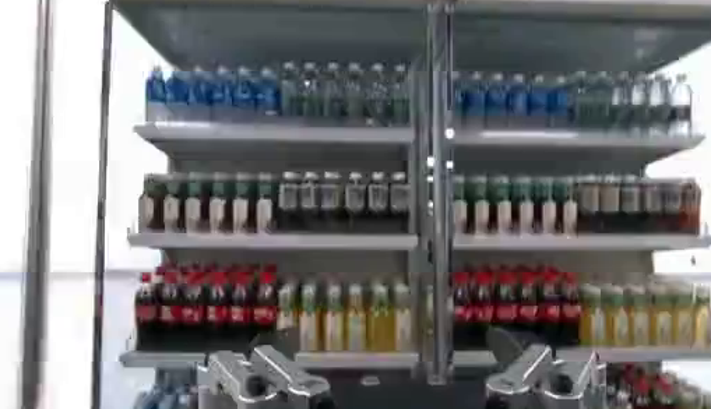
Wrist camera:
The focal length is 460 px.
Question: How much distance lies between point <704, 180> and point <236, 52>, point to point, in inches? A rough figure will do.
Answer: 85 inches

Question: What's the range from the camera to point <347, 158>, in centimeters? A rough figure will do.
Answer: 171 centimeters

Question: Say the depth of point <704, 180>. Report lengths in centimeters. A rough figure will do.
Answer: 212 centimeters

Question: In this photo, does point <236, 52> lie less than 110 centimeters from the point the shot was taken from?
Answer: no

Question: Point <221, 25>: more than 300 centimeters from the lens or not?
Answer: no

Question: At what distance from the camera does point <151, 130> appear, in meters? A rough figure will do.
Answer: 1.48 meters

